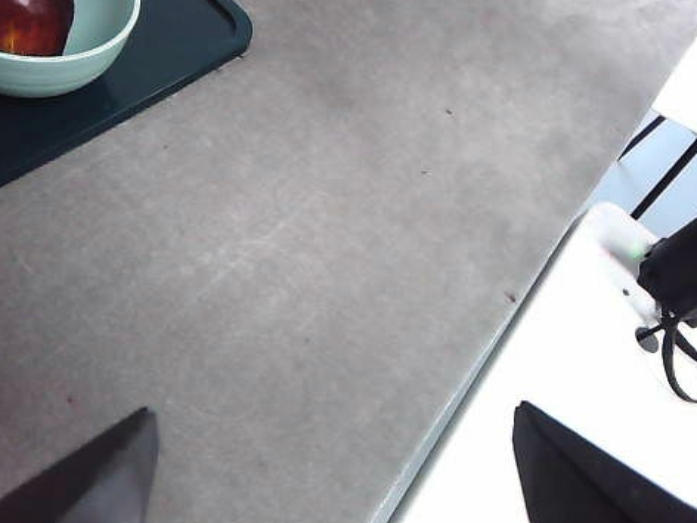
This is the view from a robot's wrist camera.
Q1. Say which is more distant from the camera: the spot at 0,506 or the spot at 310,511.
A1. the spot at 310,511

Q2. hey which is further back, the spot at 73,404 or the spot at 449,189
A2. the spot at 449,189

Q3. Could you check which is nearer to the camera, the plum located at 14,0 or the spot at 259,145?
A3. the plum located at 14,0

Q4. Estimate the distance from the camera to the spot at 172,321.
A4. about 348 millimetres

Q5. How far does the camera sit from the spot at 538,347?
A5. about 443 millimetres

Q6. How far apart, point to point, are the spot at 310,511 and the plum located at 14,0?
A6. about 296 millimetres

